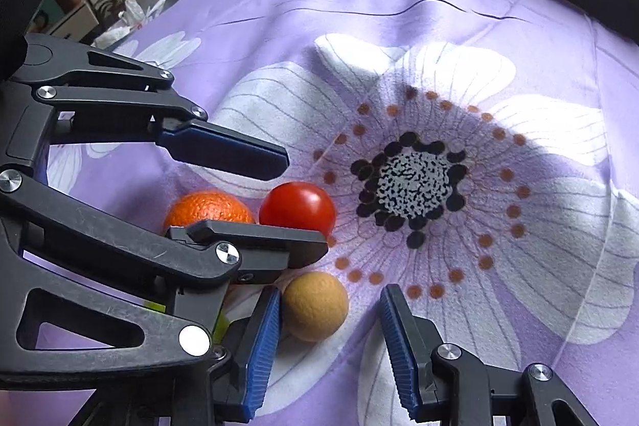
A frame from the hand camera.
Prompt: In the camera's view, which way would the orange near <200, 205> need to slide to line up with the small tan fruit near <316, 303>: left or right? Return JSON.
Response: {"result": "right"}

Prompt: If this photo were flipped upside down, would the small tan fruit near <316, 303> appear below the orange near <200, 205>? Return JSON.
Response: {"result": "no"}

